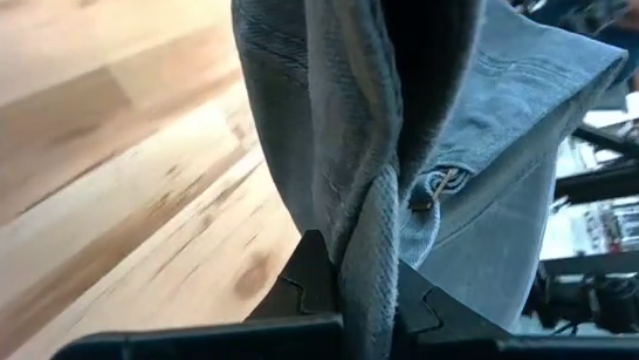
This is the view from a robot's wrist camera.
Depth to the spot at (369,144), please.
3.1 inches.
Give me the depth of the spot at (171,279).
8.5 inches.
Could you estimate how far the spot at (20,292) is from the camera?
6.5 inches.
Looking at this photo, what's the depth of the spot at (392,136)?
3.0 inches.
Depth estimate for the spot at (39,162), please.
7.2 inches.
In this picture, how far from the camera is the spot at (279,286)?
2.9 inches.
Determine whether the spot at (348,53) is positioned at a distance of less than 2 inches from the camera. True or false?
False.
